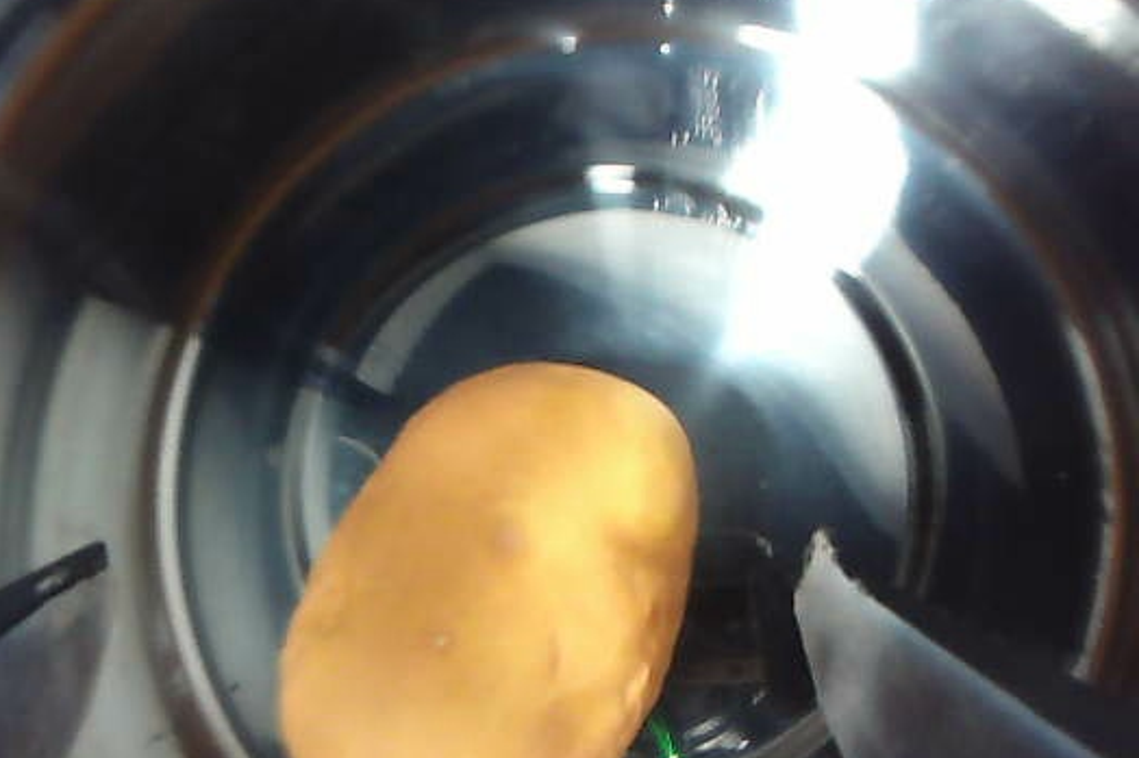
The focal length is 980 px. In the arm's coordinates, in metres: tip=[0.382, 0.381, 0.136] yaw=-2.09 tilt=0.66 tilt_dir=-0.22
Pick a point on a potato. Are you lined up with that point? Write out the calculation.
Potato: pixel (498, 602)
Going straight down, the gripper lands at: (468, 573)
Error right in the picture ≈ 0.004 m
Error up in the picture ≈ -0.003 m
Picture right, in the arm's axes = (cos(yaw), sin(yaw)) = (cos(-2.09), sin(-2.09)) = (-0.496, -0.868)
Picture up, in the arm's axes = (-sin(yaw), cos(yaw)) = (0.868, -0.496)
Move = error right × picture right + error up × picture up = 0.004 × (-0.496, -0.868) + (-0.003) × (0.868, -0.496) = (-0.005, -0.002) m
New position = tip + move = (0.382, 0.381) + (-0.005, -0.002) = (0.377, 0.379) m
Distance to move = √((-0.005)² + (-0.002)²) = 0.005 m
Lined up (within 0.02 m)? 0.005 < 0.02, so yes
